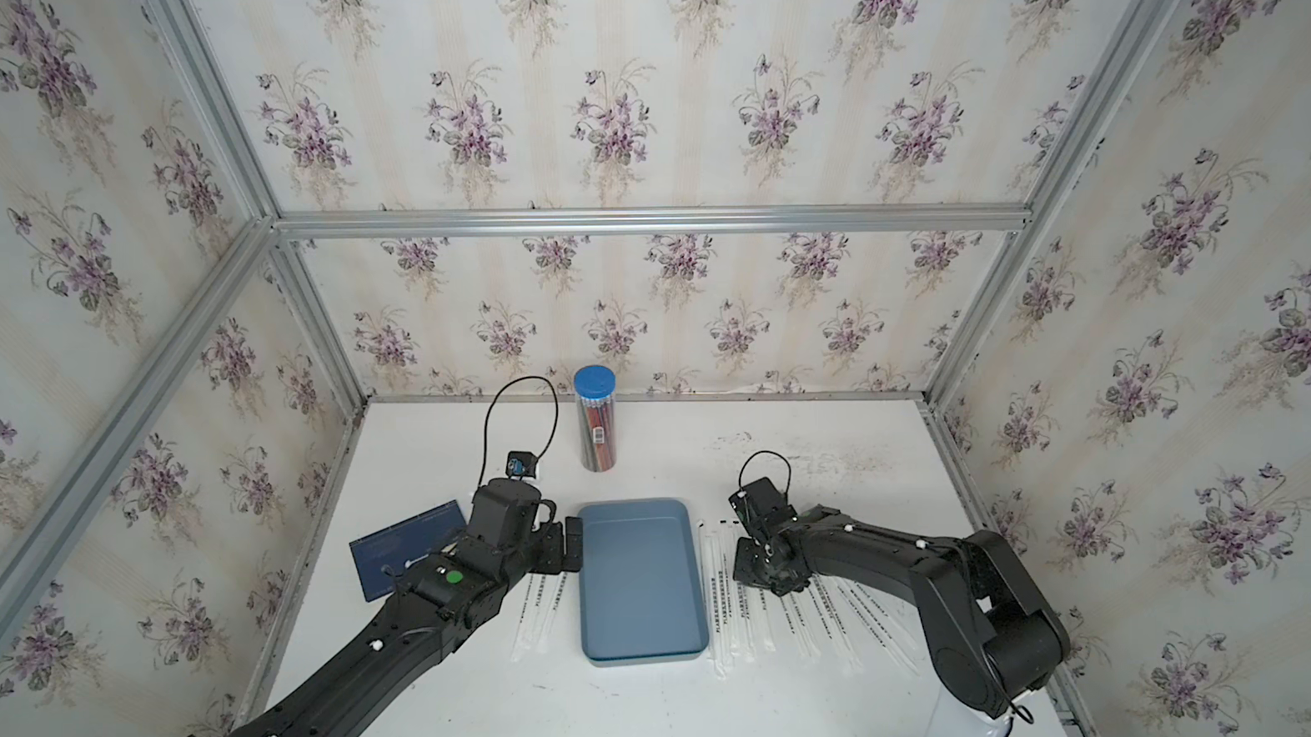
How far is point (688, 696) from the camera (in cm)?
86.2
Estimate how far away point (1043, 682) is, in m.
0.517
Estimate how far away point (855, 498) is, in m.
1.088
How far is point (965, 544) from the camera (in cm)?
53.6
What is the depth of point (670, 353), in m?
1.208
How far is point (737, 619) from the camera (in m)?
0.928
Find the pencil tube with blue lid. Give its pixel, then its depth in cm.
(595, 385), 97.8 cm
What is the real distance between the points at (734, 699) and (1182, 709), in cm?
55.1
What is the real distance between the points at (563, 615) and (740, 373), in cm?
61.3
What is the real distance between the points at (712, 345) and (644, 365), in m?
0.141
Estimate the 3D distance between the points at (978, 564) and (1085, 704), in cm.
56.5
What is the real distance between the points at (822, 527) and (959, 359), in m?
0.715
